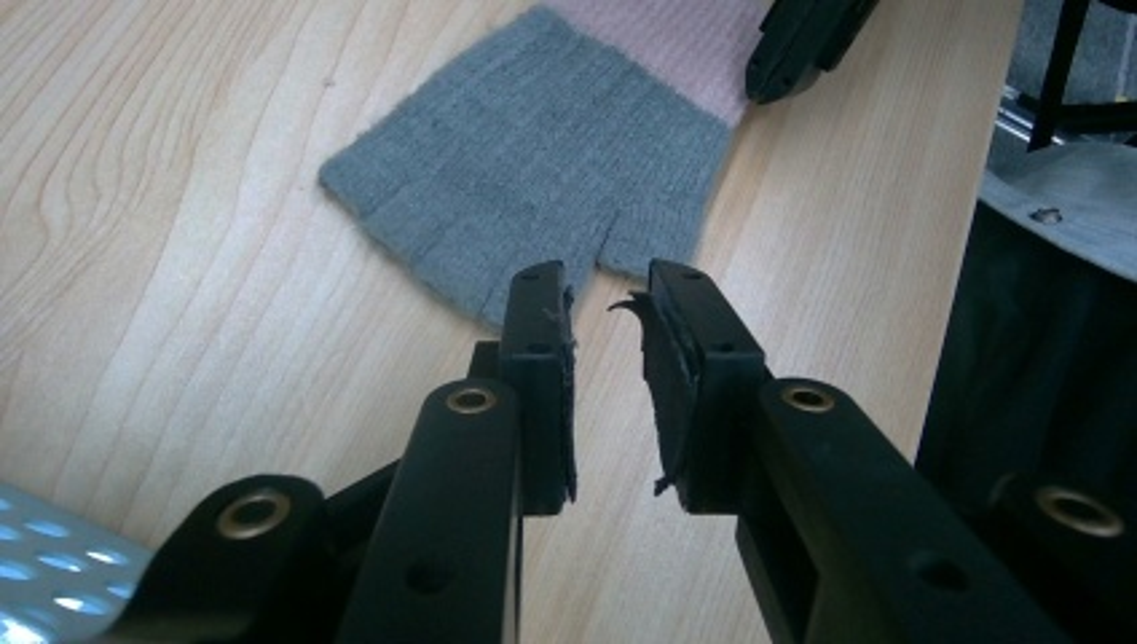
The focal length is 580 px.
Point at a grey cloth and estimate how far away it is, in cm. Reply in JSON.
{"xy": [543, 159], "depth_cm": 20.1}
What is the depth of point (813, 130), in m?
0.222
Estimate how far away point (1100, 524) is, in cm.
5.7
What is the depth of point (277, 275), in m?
0.178
